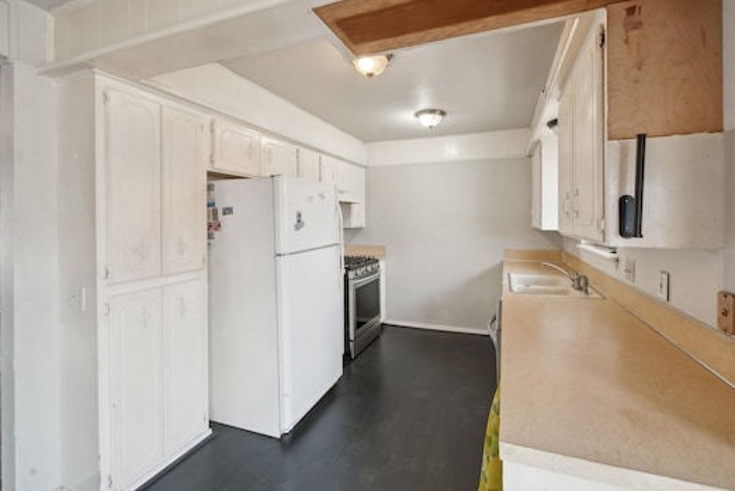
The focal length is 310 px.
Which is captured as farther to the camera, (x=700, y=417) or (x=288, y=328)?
(x=288, y=328)

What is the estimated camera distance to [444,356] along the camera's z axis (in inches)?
128

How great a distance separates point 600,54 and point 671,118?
1.10 feet

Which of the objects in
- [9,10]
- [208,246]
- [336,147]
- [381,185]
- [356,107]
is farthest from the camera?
[381,185]

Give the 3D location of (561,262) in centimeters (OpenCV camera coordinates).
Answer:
(223, 18, 336)

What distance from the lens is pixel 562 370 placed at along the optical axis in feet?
3.38

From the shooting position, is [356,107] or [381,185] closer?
[356,107]

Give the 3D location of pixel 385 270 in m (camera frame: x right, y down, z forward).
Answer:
(0.28, 0.32, 4.28)

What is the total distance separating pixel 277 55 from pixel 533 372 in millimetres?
2188

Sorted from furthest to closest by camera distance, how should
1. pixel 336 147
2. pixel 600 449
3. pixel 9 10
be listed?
pixel 336 147 > pixel 9 10 > pixel 600 449

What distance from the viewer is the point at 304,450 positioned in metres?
2.08

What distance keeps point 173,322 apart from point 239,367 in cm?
55

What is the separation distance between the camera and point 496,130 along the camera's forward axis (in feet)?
11.5

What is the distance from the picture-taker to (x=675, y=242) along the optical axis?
0.89m

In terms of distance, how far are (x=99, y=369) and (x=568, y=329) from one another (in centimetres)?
227

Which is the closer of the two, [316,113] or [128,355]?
[128,355]

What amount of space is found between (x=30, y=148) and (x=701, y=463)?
271 cm

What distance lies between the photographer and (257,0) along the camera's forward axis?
1.03 m

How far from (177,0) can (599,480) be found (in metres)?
1.98

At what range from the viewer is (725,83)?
794 mm

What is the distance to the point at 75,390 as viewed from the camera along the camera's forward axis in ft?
5.83

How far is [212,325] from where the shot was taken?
2.35 metres

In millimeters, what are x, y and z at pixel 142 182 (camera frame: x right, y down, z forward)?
(-1196, -355, 1781)
